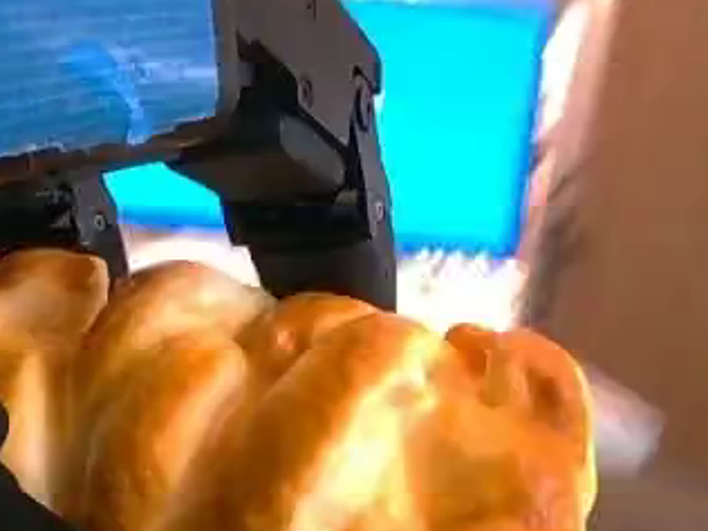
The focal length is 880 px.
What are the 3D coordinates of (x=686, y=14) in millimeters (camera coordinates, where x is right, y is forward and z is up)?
(1308, 3737, 999)

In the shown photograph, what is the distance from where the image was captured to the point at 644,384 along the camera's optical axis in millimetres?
3828

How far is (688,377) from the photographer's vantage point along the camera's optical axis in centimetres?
370.9

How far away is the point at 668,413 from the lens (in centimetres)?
374.9

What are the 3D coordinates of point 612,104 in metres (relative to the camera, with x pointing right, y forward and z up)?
(1.074, 3.909, 0.678)

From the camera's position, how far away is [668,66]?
377.2 cm

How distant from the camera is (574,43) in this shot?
162.22 inches

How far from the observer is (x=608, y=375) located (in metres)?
3.932

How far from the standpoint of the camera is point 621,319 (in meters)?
3.901

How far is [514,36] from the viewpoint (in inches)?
46.00

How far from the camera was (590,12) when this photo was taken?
4.100 m
